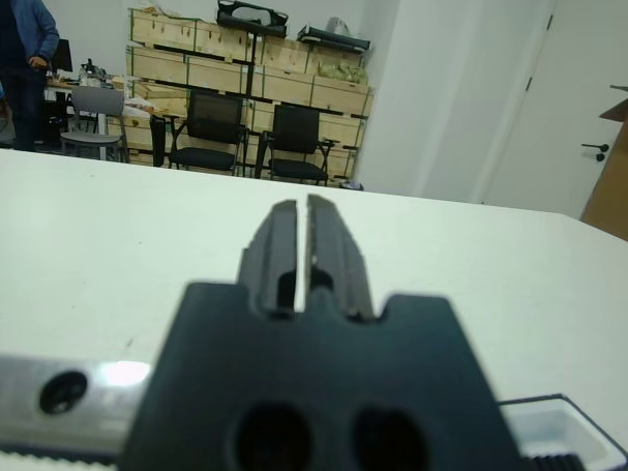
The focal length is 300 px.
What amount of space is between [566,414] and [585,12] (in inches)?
113.24

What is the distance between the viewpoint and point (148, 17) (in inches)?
89.13

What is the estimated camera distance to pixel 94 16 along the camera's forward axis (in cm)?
255.5

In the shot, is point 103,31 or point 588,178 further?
point 103,31

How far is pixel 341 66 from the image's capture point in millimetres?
2554

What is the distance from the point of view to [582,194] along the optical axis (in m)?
1.926

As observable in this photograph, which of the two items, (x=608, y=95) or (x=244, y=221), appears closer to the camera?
(x=244, y=221)

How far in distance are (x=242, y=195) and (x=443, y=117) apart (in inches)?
96.24

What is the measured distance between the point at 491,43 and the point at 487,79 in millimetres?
243

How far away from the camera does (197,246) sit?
1.077 ft

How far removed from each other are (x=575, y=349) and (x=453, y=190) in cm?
266.7

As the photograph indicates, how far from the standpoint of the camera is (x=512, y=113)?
98.60 inches

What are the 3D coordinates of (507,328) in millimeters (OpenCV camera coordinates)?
(175, 85, 287)

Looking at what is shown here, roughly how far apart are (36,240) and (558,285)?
0.591m

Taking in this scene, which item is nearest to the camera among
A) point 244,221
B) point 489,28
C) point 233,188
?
point 244,221

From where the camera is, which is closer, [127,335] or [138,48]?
[127,335]

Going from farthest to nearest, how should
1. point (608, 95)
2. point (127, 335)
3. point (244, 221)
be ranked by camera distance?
point (608, 95)
point (244, 221)
point (127, 335)

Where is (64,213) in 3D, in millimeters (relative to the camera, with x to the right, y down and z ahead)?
(-299, -26, 349)

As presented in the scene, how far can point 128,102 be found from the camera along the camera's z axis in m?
2.210

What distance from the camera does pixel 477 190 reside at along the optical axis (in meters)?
2.718

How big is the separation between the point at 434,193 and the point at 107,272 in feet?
9.077

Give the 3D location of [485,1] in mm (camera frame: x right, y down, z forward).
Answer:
(1242, -1694, 2222)

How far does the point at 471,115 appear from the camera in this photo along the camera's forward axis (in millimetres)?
2495
